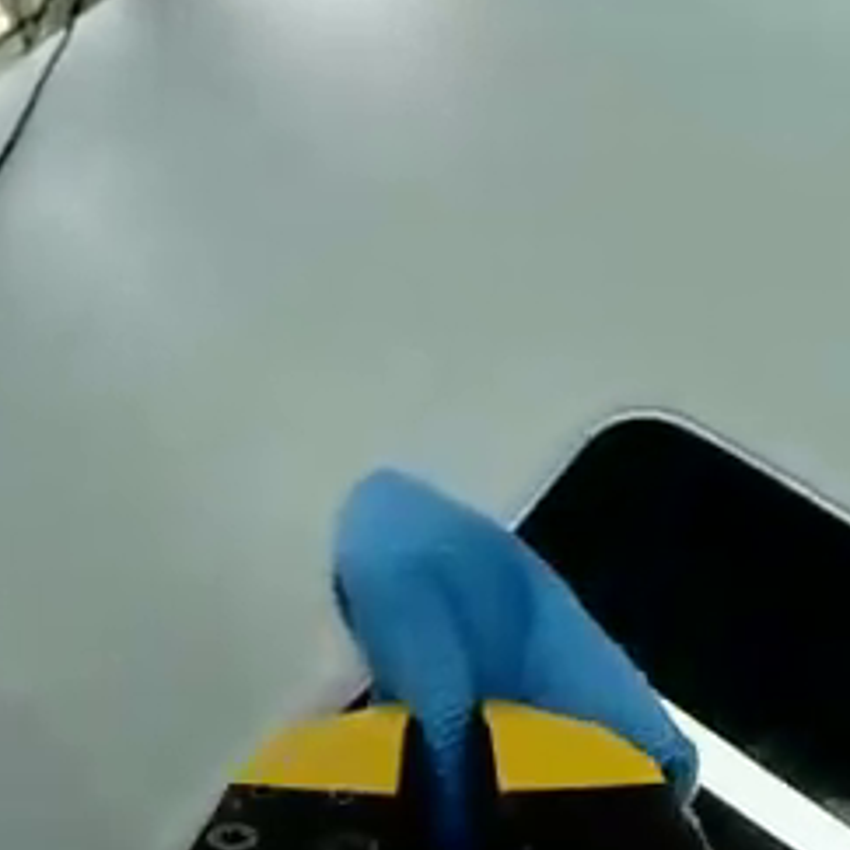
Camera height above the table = 0.147 metres
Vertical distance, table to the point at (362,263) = 0.000 metres
